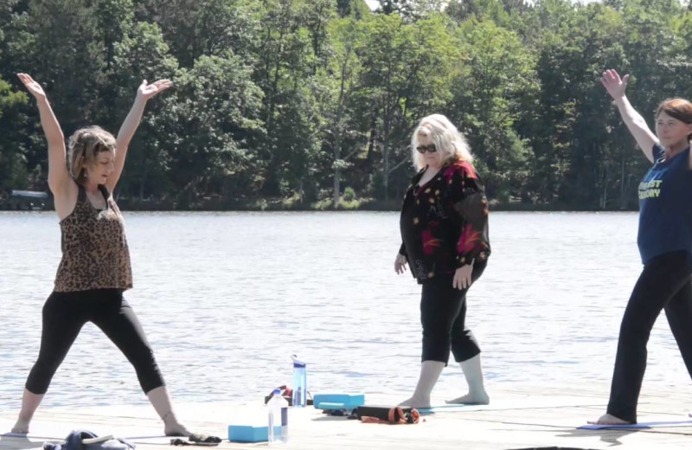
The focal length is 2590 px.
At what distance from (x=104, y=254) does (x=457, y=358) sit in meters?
3.59

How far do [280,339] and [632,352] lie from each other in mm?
20408

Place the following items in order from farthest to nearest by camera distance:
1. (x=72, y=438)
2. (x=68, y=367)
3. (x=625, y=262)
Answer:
(x=625, y=262) → (x=68, y=367) → (x=72, y=438)

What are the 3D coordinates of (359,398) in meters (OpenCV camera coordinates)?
(0.08, 1.09, 16.20)

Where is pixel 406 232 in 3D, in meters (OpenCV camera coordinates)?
(0.37, 0.04, 15.73)

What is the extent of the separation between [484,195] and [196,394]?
8466 mm

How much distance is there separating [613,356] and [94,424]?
605 inches

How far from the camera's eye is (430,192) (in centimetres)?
1556

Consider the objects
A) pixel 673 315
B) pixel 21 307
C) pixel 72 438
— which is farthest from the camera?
pixel 21 307

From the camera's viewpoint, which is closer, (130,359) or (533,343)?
(130,359)

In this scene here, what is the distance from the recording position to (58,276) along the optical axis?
45.1ft

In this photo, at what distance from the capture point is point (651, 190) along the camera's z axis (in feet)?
47.1

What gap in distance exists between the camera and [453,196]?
15446 mm

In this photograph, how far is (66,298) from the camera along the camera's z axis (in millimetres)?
13771

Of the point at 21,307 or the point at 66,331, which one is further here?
the point at 21,307

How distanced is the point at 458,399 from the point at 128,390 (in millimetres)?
7641

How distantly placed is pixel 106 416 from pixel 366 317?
2591cm

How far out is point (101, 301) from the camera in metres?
13.8

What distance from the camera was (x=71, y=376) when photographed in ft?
86.5

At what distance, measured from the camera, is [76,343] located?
33779mm

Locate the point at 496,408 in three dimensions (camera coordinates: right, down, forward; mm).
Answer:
(942, 1154, 16231)

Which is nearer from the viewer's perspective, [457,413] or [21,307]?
[457,413]

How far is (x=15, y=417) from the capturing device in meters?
16.0
